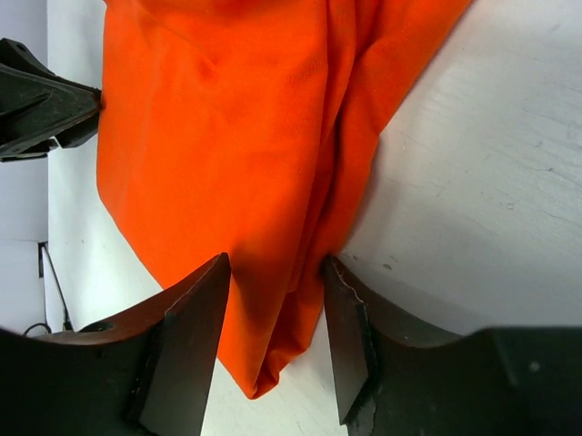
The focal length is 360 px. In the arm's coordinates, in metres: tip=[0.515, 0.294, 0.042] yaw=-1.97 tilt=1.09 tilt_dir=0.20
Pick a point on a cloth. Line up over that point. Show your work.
Cloth: pixel (247, 111)
Where the gripper would land: (276, 263)
Error right in the image: about 0.003 m
Error up in the image: about 0.060 m
Image right, in the arm's axes = (cos(yaw), sin(yaw)) = (cos(-1.97), sin(-1.97)) = (-0.389, -0.921)
Image up, in the arm's axes = (-sin(yaw), cos(yaw)) = (0.921, -0.389)
Move = error right * image right + error up * image up = 0.003 * (-0.389, -0.921) + 0.060 * (0.921, -0.389) = (0.054, -0.026) m
Target = tip + move = (0.515, 0.294) + (0.054, -0.026) = (0.569, 0.268) m
Length of the move = sqrt(0.054^2 + (-0.026)^2) = 0.060 m
Lined up to begin with (within 0.02 m)? 0.060 >= 0.02, so no
